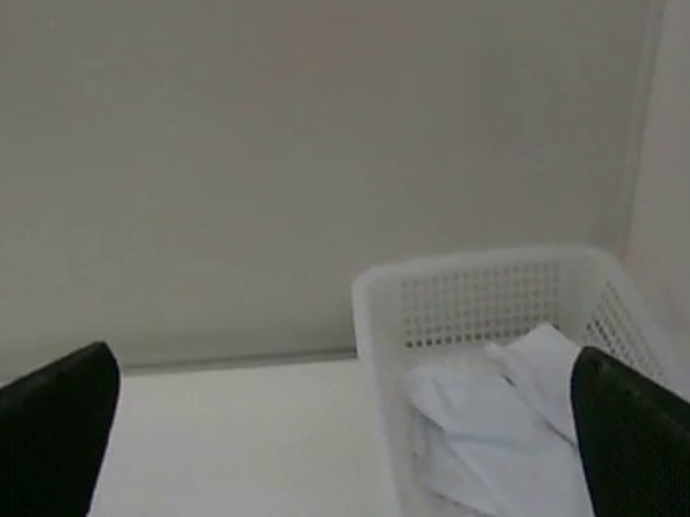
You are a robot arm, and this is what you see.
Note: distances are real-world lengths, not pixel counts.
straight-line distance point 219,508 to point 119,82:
372 mm
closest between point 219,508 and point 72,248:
Point 219,508
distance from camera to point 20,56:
649 mm
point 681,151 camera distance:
637 mm
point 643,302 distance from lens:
694 mm
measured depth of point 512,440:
684 mm
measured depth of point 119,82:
666 mm
